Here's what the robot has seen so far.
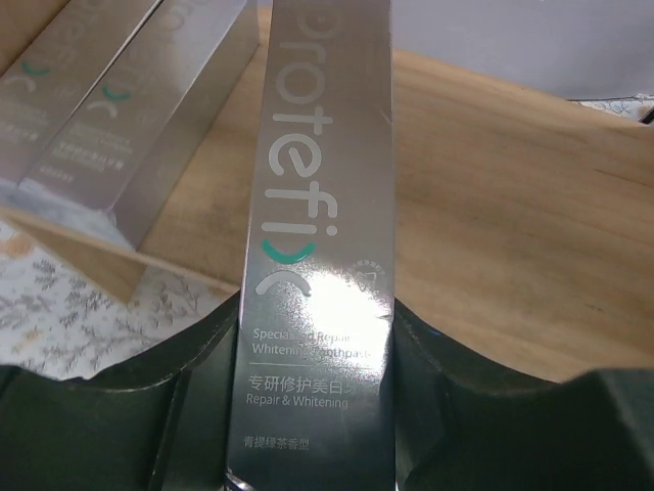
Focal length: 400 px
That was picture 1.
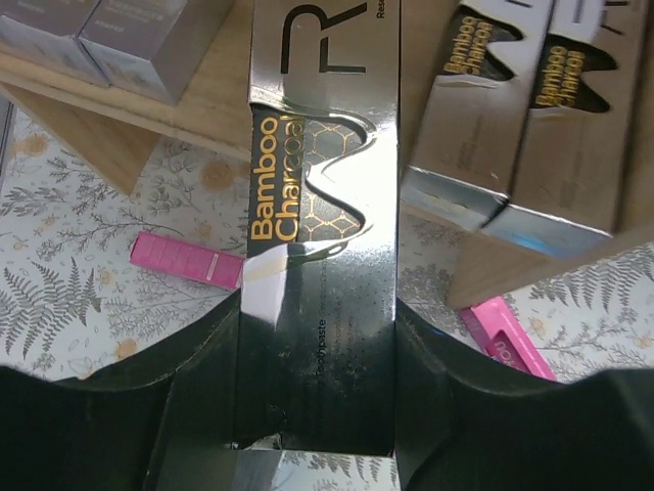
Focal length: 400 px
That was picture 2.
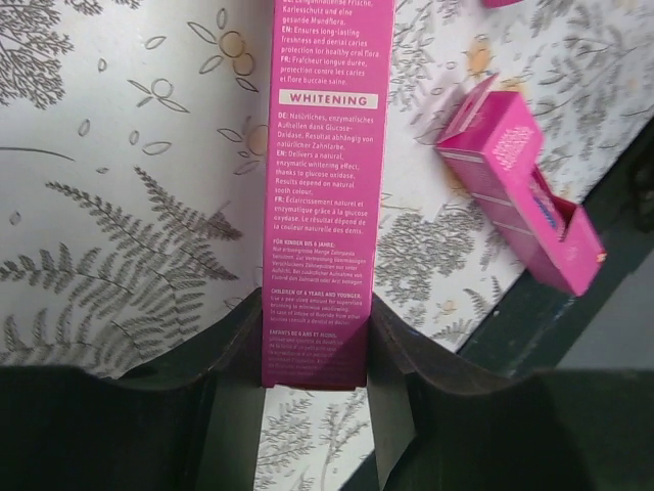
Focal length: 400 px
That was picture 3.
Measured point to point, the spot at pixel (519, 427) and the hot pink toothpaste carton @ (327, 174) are 9 cm apart.
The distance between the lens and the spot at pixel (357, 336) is 12 cm.
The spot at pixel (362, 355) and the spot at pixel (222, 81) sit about 11 cm from each other.
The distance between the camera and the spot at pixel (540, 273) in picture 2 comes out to 25 cm.
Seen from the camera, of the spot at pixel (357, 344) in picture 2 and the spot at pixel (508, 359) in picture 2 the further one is the spot at pixel (508, 359) in picture 2.
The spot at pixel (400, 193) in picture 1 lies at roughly 23 cm from the camera.
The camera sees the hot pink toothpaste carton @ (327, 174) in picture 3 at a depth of 11 cm.
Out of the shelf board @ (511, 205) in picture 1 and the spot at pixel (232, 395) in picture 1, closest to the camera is the spot at pixel (232, 395) in picture 1.
